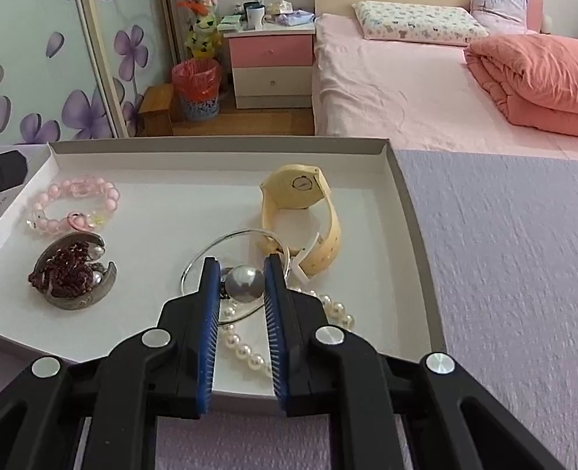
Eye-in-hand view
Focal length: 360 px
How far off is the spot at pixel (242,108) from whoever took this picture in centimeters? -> 191.3 cm or so.
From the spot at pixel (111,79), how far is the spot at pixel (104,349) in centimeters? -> I get 147.6 cm.
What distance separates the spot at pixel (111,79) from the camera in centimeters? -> It's 130.3 cm away.
